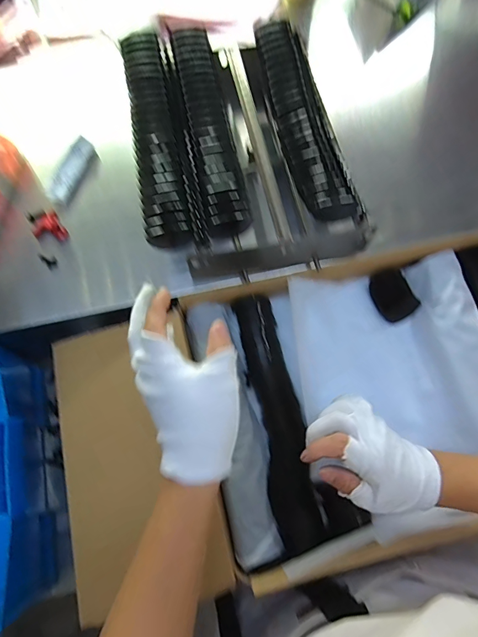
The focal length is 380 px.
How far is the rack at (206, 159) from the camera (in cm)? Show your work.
Opposite edges: (201, 28), (235, 277)
True size ≈ 31.0 cm
Size in pixels = √((235 - 201)² + (277 - 28)²) = 251 px
Distance from the camera = focal length × true size / size in pixels = 380 × 31.0 / 251 = 46.9 cm
